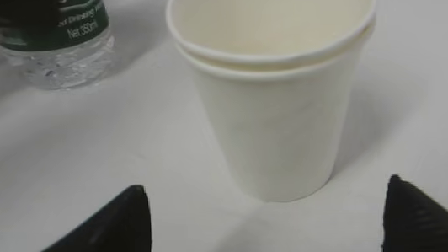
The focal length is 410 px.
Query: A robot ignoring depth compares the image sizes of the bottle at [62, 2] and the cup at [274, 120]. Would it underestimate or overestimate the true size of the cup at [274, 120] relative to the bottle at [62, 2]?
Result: overestimate
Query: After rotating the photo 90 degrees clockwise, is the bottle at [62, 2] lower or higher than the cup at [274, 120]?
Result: higher
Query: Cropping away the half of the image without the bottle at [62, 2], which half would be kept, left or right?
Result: left
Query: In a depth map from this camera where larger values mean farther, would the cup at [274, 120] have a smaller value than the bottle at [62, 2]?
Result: yes
